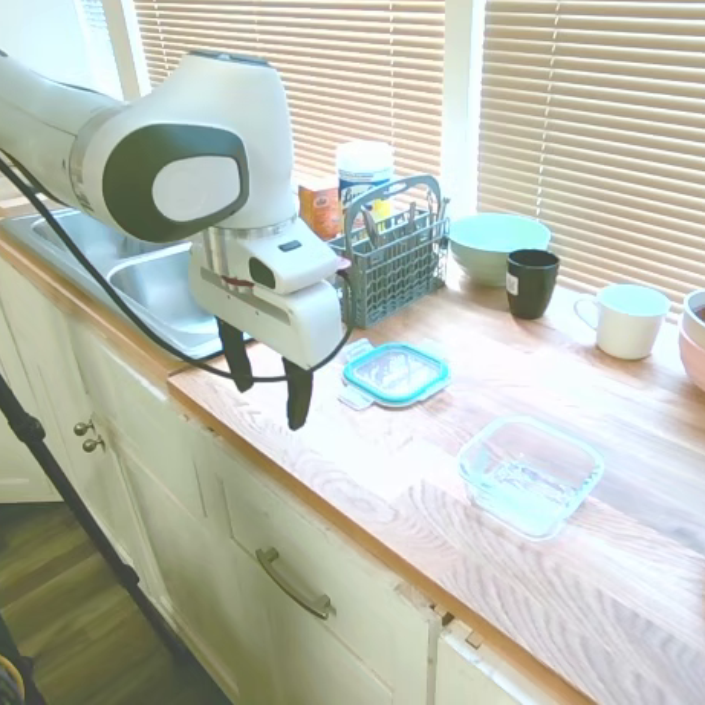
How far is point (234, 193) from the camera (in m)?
0.455
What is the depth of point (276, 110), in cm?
47.7
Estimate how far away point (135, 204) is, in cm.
41.0
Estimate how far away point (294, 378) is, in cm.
58.1
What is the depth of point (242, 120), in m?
0.458
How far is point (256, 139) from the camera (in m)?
0.472
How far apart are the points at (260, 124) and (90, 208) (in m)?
0.141
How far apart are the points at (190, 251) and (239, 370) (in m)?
0.137
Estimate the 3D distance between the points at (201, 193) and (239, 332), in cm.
22.7
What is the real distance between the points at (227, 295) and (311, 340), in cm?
12.6
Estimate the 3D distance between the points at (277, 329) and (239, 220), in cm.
10.6
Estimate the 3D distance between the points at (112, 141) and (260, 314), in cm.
20.2
